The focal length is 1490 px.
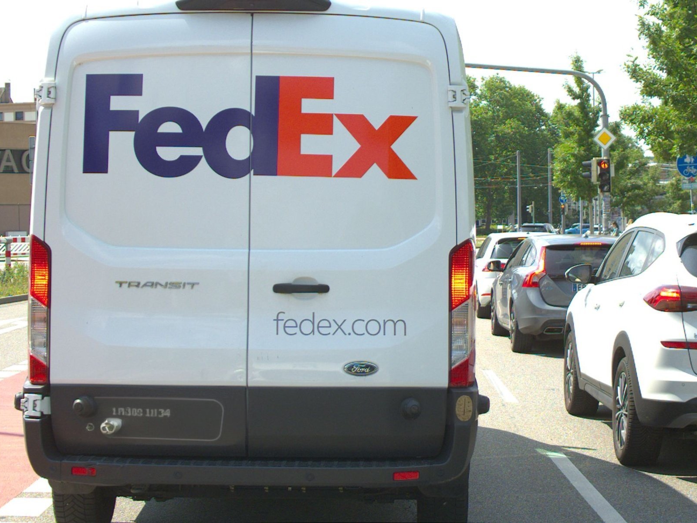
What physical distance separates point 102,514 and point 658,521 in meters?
2.99

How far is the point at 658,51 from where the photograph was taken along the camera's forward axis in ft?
78.8

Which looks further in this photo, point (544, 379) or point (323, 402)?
point (544, 379)

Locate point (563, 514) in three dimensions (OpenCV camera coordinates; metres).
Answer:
(1.16, 1.36, 8.09)

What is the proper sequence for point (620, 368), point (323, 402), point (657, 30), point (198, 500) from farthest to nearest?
point (657, 30)
point (620, 368)
point (198, 500)
point (323, 402)

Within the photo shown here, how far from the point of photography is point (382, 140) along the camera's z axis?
628 cm

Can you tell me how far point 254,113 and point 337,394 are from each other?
1.22 metres

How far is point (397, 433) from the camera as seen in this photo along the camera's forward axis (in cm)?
617

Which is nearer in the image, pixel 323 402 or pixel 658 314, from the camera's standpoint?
pixel 323 402

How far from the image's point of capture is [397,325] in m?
6.24

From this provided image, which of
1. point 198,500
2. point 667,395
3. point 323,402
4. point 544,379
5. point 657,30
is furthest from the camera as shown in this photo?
point 657,30

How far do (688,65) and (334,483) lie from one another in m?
18.0

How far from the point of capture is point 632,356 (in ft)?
32.6

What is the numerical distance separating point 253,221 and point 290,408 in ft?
2.59

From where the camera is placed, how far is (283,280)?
621 cm

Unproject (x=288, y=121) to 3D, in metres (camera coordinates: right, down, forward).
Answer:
(-0.25, -0.59, 6.30)

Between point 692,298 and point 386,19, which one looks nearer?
point 386,19

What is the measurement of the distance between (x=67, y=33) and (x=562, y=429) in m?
6.41

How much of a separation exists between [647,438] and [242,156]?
415 centimetres

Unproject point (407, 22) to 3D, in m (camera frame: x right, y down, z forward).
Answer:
(0.25, -1.01, 6.36)

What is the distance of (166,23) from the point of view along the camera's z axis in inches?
251

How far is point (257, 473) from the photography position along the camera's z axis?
6.22 m

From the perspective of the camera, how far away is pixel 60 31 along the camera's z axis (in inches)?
252
